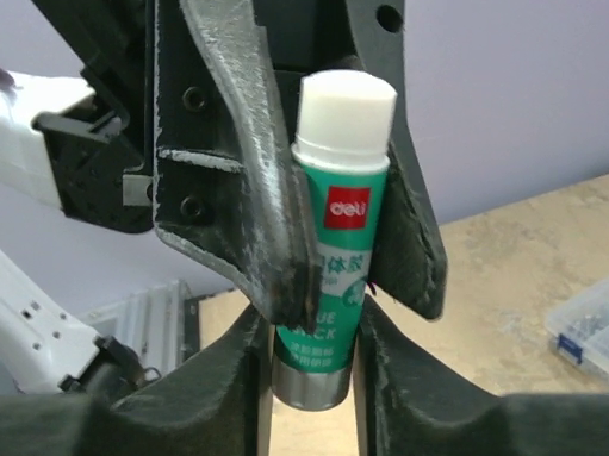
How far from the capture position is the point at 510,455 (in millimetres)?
43

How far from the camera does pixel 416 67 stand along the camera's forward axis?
683 millimetres

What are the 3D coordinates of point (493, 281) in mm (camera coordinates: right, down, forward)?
(237, 67, 636)

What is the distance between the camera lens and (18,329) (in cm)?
41.8

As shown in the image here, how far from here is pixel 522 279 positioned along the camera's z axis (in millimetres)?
626

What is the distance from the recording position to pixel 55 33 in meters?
0.588

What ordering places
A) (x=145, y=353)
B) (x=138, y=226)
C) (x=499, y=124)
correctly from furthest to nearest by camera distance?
(x=499, y=124), (x=145, y=353), (x=138, y=226)

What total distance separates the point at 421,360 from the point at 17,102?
10.40 inches

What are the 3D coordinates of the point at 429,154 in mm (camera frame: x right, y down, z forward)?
(182, -107, 749)

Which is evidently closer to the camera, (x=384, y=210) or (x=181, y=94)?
(x=384, y=210)

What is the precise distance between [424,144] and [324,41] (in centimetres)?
62.0

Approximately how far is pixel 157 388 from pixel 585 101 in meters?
0.823

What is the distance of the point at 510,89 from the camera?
2.369ft

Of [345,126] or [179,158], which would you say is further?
[179,158]

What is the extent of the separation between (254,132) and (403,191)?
32 mm

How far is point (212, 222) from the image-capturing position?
13.2 centimetres

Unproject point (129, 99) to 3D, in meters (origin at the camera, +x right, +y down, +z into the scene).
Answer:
(-0.081, -0.059, 0.243)

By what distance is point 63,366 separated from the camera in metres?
0.439

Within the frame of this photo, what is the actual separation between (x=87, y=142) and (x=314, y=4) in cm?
15.0

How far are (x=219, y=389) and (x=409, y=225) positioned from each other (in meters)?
0.048

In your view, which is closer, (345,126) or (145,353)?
(345,126)

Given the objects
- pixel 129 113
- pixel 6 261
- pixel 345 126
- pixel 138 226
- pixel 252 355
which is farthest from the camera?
pixel 6 261

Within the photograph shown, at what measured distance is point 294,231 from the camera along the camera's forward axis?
9.1cm
